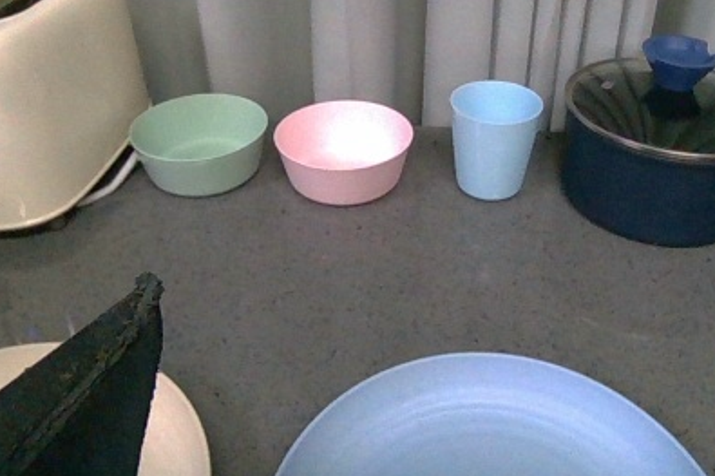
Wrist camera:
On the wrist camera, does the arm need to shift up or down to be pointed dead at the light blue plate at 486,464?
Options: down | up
down

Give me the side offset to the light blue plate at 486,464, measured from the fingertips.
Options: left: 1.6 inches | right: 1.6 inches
right: 1.6 inches

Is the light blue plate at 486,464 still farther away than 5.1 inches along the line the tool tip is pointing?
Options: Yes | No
Yes

